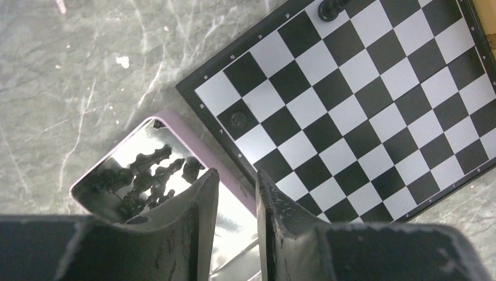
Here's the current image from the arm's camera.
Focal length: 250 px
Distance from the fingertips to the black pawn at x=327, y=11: 17.5 centimetres.
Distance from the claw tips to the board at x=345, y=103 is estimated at 16.2 centimetres.
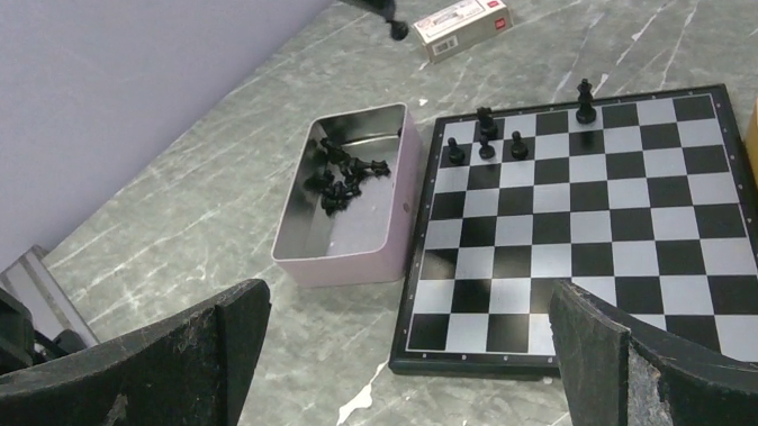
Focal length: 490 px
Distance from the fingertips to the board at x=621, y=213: 30.5 centimetres.
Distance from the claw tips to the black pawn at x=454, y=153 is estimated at 35.7 centimetres.
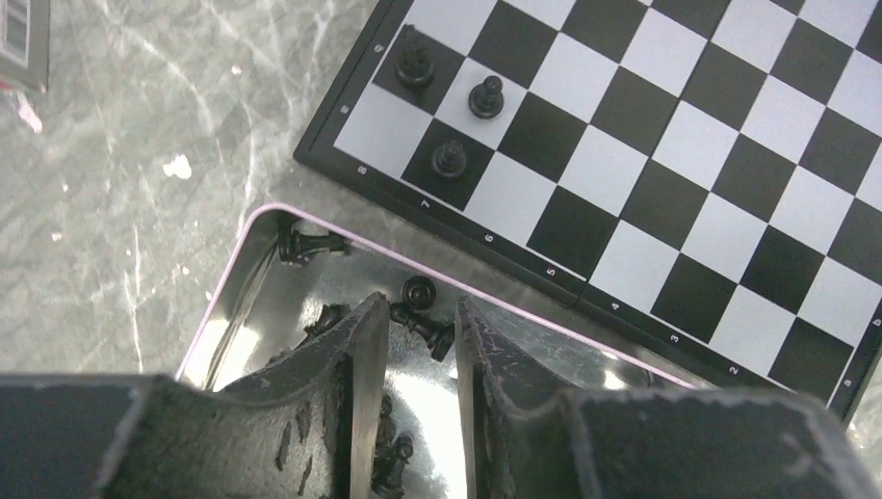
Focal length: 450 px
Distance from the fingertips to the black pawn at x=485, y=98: 9.7 centimetres.
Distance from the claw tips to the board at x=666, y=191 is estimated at 13.1 centimetres.
